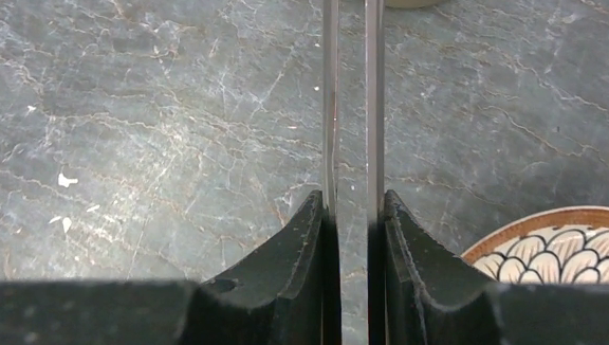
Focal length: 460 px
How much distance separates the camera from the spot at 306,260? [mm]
90
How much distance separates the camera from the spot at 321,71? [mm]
272
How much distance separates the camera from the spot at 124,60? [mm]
279
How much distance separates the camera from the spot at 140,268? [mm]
281
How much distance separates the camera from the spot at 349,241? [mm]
275
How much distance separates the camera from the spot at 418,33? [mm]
269
